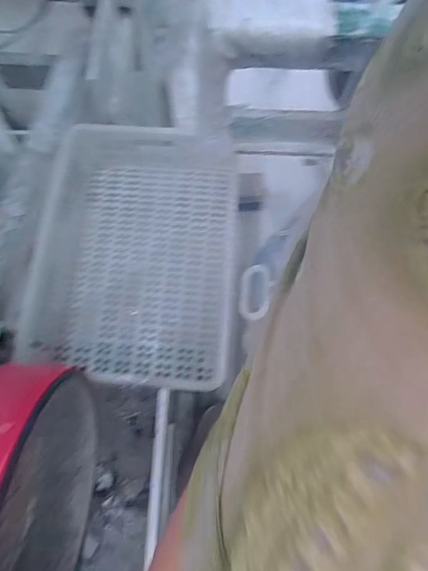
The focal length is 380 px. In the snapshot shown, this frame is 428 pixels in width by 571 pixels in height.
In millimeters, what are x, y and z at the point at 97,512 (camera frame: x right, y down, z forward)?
(-292, 571, 952)

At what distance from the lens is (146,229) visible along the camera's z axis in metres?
0.973

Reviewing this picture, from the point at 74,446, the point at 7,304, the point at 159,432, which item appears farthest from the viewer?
the point at 7,304

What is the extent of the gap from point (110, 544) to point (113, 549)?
13mm

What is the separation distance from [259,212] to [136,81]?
528 mm

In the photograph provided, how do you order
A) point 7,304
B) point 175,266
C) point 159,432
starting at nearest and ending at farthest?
1. point 159,432
2. point 7,304
3. point 175,266

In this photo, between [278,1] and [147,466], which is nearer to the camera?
[278,1]

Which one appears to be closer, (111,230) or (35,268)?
(35,268)

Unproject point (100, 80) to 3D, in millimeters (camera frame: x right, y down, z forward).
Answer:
(-266, -480, 888)

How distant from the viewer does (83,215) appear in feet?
3.168

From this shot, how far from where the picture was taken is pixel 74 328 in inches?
34.81

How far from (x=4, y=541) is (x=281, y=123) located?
2.438ft

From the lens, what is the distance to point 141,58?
3.751ft

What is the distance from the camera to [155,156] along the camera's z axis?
0.964 metres

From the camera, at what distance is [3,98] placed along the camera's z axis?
2.979ft

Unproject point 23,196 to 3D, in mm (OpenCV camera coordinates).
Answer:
(-414, -193, 825)

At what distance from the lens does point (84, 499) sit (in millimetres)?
519

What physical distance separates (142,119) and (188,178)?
0.202m

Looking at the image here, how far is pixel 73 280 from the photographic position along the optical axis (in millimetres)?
918

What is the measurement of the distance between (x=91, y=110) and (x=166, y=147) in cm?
19.6

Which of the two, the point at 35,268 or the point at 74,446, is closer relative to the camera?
the point at 74,446

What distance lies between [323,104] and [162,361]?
0.735m

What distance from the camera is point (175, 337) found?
0.891 m
